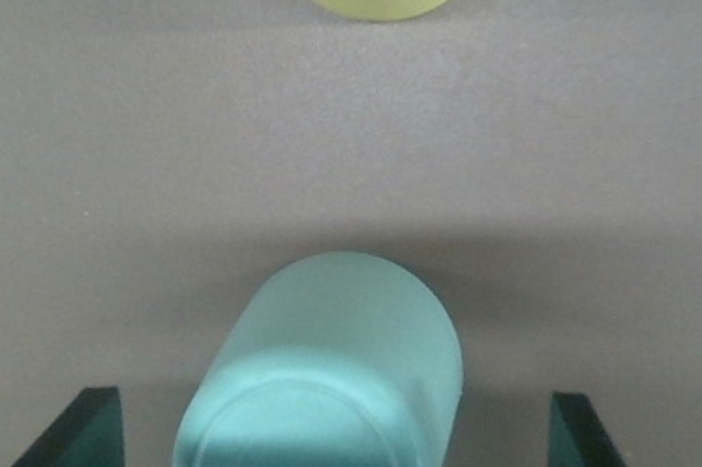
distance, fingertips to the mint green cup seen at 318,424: 0.011 meters
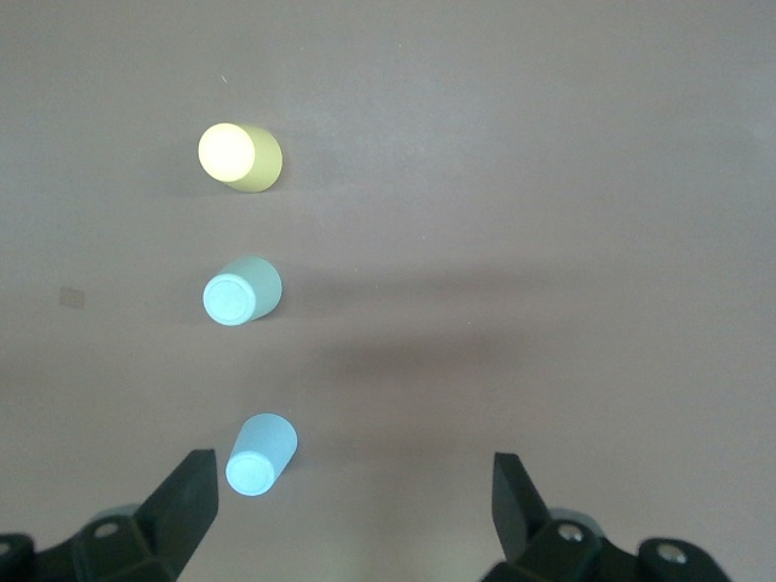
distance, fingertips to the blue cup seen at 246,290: 0.366 meters
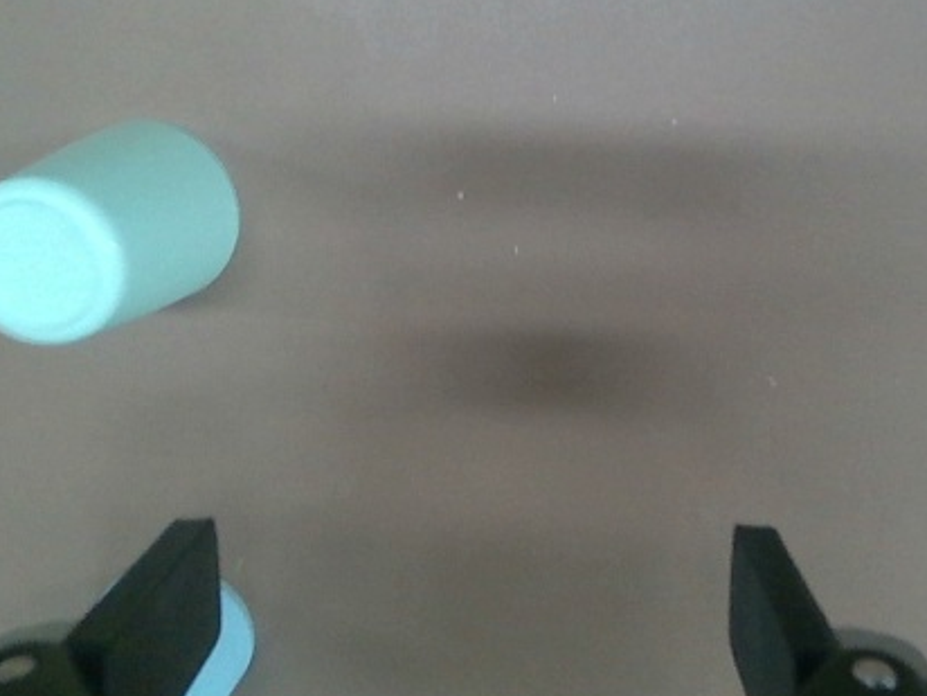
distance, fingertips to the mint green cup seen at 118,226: 0.189 meters
